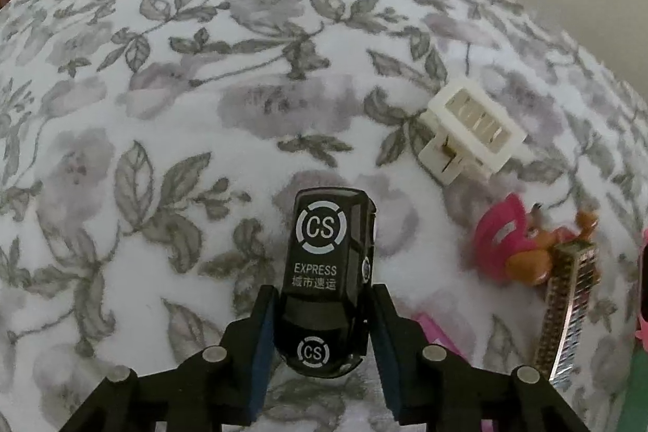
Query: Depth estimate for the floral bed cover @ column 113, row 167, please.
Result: I'd estimate 14.9 centimetres.
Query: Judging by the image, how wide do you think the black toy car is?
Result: Best guess: 3.1 centimetres.
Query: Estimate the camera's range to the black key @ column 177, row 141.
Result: The camera can't see the black key from here.
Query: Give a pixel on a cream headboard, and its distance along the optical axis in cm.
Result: There isn't a cream headboard in this view.
